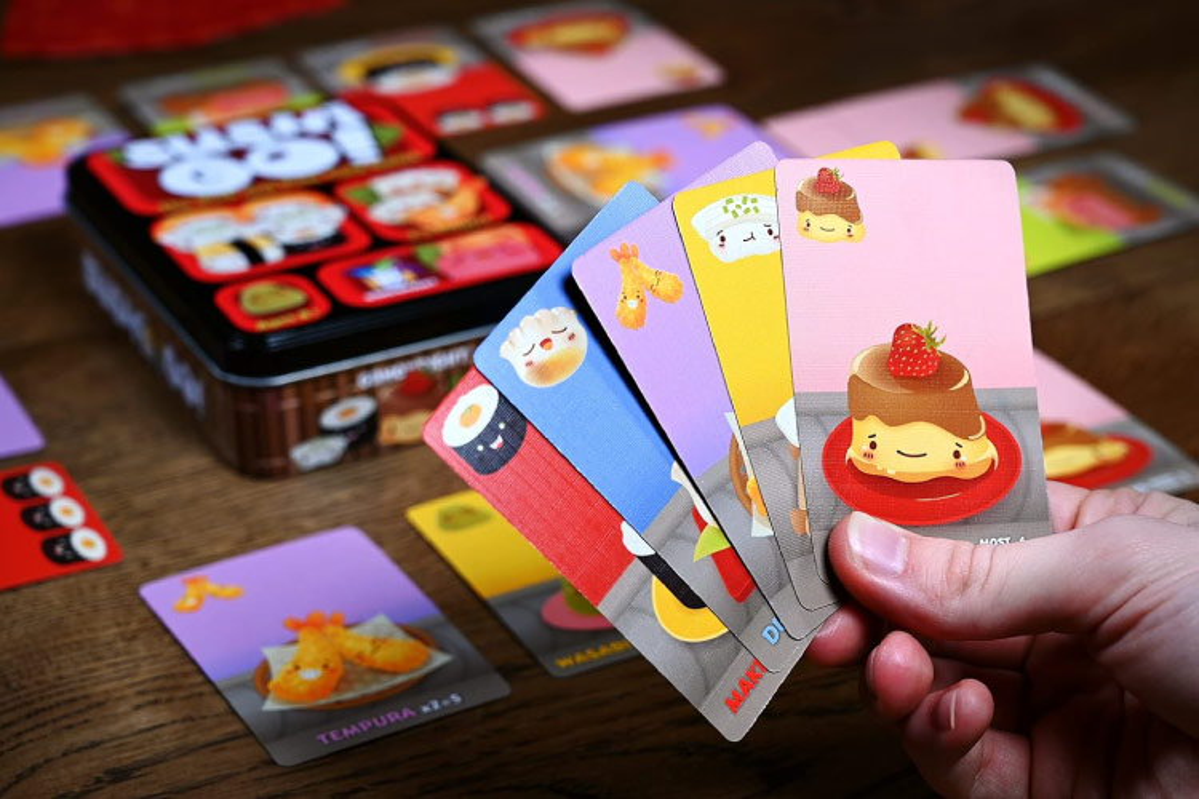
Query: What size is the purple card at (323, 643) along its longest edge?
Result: Roughly 8.3 centimeters at its longest.
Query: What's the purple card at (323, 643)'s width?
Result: My estimate is 5.5 centimeters.
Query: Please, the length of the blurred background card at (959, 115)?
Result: around 10.9 centimeters
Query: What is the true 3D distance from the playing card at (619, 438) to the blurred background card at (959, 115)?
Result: My estimate is 31.9 centimeters.
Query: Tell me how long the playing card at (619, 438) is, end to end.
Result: I'd say 9.1 centimeters.
